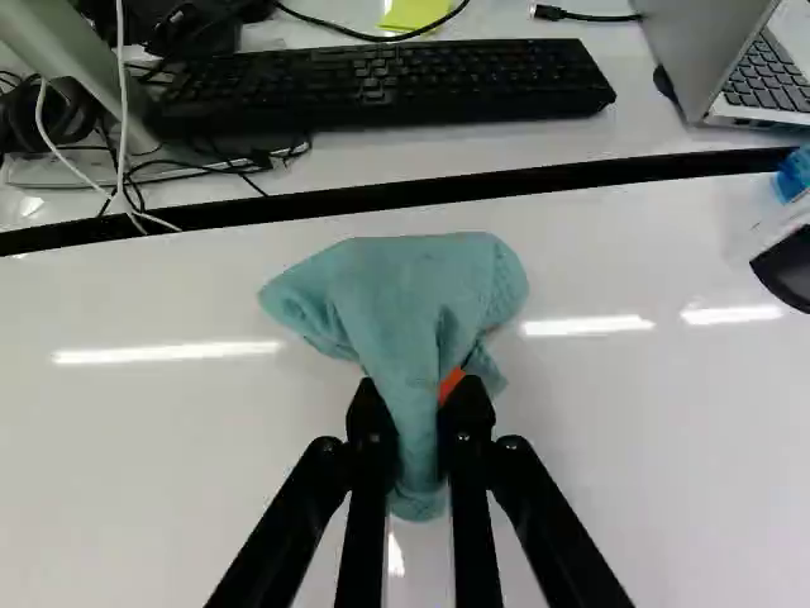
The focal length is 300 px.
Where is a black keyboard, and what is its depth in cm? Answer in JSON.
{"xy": [471, 81], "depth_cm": 28.2}
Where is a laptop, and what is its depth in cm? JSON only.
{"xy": [706, 63], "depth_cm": 24.9}
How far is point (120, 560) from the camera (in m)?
0.177
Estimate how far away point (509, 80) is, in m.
0.281
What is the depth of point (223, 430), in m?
0.204
